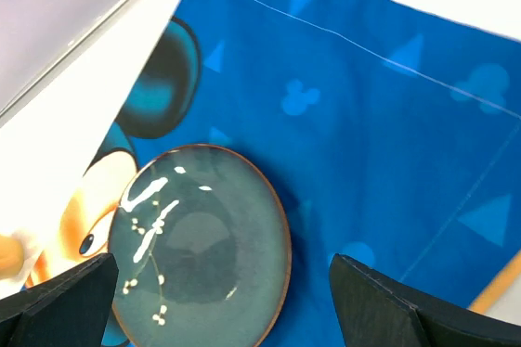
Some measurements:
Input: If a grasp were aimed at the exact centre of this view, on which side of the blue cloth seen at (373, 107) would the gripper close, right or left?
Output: left
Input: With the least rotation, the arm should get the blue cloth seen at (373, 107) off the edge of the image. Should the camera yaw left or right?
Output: left
